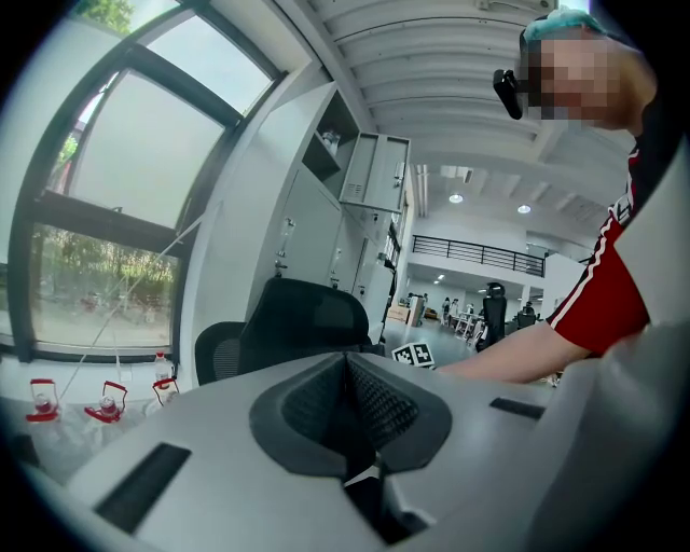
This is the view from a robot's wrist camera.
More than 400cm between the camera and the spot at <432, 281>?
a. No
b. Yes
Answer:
b. Yes
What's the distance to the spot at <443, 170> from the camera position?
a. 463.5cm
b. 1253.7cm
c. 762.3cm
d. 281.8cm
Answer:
a. 463.5cm
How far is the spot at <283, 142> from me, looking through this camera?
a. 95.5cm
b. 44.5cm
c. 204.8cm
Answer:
b. 44.5cm
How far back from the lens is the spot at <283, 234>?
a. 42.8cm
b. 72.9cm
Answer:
a. 42.8cm
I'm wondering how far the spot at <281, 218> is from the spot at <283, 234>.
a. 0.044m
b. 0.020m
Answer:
a. 0.044m
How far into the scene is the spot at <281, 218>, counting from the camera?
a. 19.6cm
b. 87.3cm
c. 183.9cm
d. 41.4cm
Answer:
d. 41.4cm
